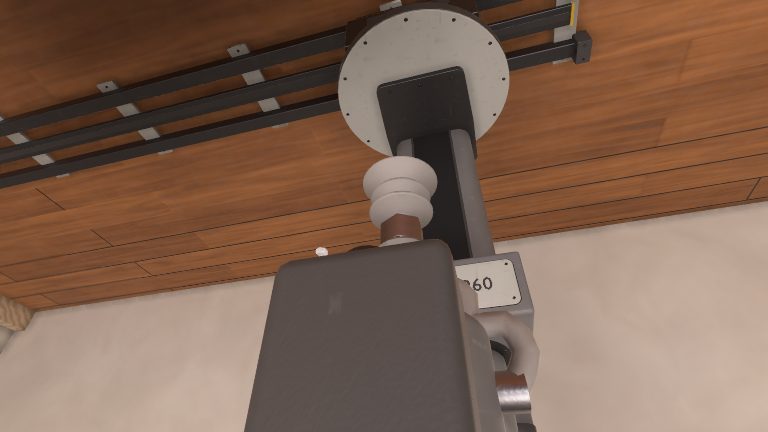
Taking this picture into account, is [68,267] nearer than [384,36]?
No

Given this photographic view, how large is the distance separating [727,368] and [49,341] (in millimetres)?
3219

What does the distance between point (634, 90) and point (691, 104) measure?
22.3 cm

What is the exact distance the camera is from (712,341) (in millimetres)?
1441

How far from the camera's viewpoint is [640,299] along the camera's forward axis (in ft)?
5.233

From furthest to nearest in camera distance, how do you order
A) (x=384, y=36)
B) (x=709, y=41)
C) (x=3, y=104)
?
1. (x=3, y=104)
2. (x=709, y=41)
3. (x=384, y=36)

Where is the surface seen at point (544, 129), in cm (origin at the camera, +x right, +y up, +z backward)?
(56.8, 30.6, -141.8)

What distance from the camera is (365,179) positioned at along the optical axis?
0.132 meters

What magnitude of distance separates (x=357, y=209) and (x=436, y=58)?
0.900 meters

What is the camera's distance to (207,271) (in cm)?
212.1

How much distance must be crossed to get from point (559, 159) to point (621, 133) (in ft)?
0.717

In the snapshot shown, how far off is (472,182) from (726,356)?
4.012 feet

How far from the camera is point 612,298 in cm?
162.6

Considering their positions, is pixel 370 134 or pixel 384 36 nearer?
pixel 384 36

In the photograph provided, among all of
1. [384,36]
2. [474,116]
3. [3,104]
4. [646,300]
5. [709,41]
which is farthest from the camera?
[646,300]

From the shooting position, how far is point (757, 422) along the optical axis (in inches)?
49.99

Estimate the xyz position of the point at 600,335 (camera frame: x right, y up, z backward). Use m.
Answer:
(0.837, -0.462, -1.550)

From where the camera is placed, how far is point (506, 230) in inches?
73.33

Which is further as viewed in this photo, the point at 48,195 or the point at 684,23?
the point at 48,195

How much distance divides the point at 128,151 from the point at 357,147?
818mm

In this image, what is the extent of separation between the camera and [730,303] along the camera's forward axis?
59.17 inches

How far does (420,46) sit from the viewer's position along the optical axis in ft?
3.034

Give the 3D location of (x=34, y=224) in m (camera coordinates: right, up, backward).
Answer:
(-1.580, -0.038, -1.813)
